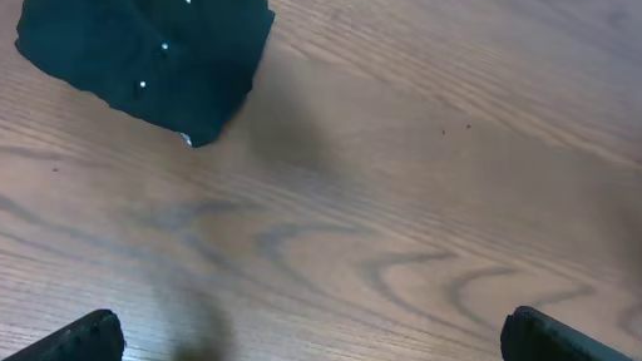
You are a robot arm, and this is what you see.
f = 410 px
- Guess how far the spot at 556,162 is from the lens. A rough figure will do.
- That's 21 inches.
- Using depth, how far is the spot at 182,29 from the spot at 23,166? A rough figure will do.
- Just about 7 inches.
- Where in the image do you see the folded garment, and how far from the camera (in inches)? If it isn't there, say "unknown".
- 148,45, 14 inches
